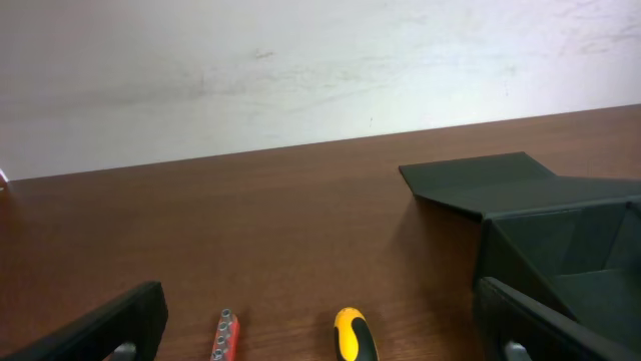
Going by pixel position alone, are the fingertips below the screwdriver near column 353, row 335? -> No
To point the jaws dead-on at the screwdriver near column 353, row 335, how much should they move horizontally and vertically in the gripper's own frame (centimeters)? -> Right: 2 centimeters, then down: 14 centimeters
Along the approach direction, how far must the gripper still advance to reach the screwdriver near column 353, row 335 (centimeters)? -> 9 centimeters
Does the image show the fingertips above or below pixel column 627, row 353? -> Above
